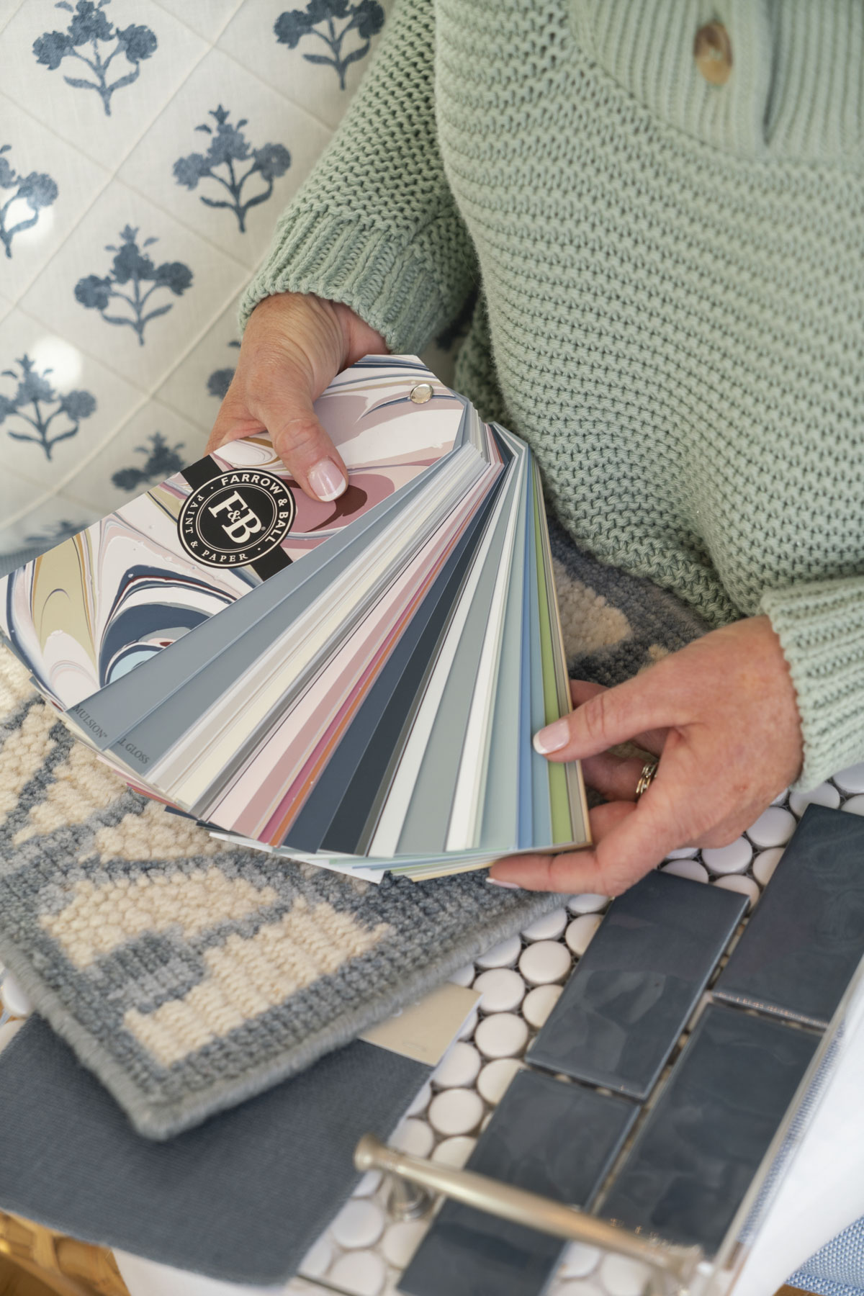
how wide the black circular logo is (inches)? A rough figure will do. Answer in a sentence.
The black circular logo measures 2 inches across.
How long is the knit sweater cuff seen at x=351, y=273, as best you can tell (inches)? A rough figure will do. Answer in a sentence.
Lengthwise, the knit sweater cuff seen at x=351, y=273 comes in at around 4 inches.
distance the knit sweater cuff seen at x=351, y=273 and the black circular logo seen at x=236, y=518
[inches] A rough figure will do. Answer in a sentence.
Between the knit sweater cuff seen at x=351, y=273 and the black circular logo seen at x=236, y=518, the distance is 7 inches.
